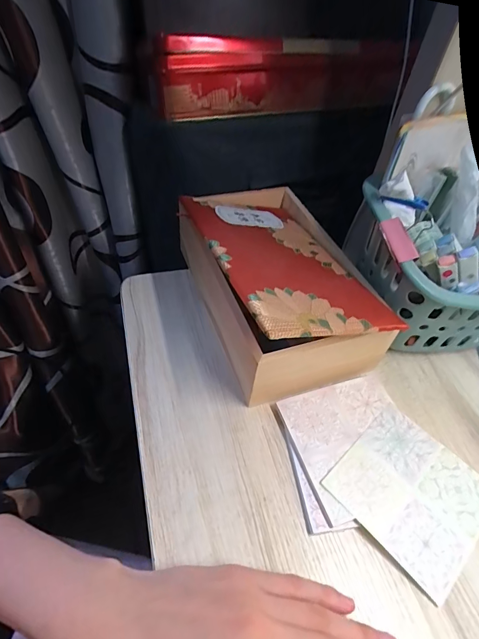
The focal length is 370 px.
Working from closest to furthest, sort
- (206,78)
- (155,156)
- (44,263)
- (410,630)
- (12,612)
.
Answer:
(12,612), (410,630), (206,78), (155,156), (44,263)

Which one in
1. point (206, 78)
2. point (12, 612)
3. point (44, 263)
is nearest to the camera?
point (12, 612)

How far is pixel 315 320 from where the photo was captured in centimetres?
26.3

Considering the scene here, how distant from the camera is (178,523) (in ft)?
0.842

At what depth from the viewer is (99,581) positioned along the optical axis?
0.680ft

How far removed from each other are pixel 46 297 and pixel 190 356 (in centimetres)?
38.8

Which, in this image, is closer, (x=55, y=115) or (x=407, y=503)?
(x=407, y=503)

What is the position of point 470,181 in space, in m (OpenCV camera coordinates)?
(0.182, -0.109, 0.294)

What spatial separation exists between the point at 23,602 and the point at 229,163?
0.433 metres

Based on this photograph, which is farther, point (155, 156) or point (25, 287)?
point (25, 287)

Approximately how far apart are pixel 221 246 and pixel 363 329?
0.440ft

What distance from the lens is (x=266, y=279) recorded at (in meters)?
0.290

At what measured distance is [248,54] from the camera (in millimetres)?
402

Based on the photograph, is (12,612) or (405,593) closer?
(12,612)

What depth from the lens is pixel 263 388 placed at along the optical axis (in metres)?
0.300

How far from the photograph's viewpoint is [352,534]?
26.0 centimetres

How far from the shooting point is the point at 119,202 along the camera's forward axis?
58.5cm

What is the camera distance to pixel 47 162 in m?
0.528

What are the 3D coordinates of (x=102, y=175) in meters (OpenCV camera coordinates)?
(-0.205, -0.216, 0.557)

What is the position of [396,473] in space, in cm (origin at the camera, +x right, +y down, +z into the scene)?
(11.9, 11.7, 28.2)

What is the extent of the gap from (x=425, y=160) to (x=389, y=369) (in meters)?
0.189

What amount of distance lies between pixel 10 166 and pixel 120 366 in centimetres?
42.3

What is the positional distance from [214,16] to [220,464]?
623mm
